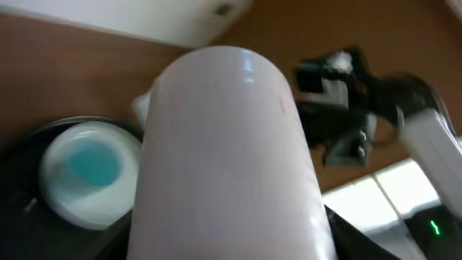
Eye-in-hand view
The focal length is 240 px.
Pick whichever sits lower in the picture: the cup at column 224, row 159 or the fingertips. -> The fingertips
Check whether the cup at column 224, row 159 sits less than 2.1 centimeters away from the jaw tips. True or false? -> False
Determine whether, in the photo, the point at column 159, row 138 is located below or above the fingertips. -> Above
